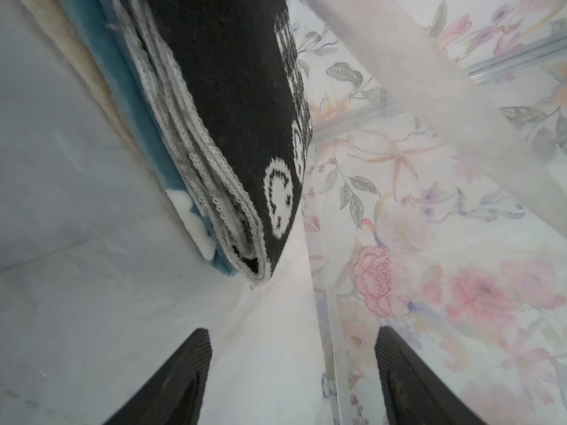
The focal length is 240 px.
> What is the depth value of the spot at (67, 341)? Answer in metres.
Approx. 0.121 m.
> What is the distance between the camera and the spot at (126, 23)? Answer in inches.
Approx. 4.5 in.
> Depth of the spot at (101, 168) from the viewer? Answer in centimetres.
Approx. 15.5 cm.
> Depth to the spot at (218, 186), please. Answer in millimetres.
Approx. 156 mm.
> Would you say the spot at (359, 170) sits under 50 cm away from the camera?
No.
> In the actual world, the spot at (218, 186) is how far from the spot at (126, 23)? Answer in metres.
Approx. 0.086 m.
